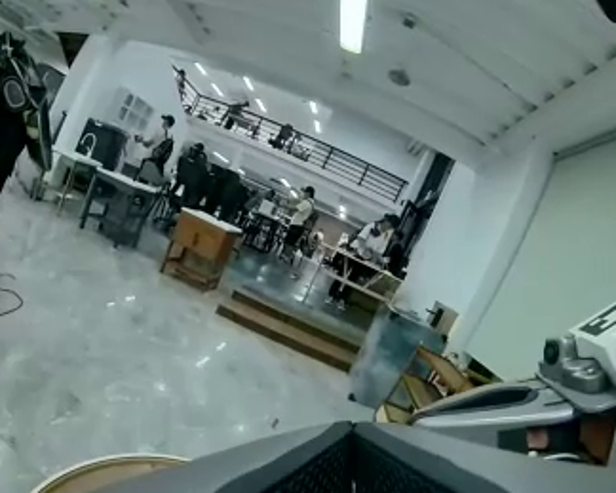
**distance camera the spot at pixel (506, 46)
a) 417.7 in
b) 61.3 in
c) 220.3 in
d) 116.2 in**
b

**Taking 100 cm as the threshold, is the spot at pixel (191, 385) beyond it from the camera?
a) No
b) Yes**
b

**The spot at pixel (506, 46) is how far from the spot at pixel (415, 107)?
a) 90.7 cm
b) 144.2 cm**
b

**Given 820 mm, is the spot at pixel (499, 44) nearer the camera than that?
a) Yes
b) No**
b

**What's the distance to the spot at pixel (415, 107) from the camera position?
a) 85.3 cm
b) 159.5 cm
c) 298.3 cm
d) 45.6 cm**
c

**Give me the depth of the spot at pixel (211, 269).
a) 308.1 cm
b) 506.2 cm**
a

